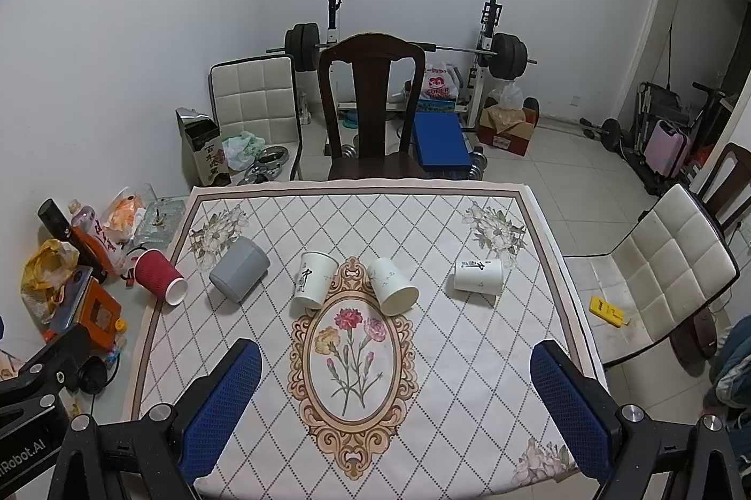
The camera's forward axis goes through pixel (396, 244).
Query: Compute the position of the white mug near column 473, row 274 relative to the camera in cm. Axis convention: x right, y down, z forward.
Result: (14.1, 4.9, 58.5)
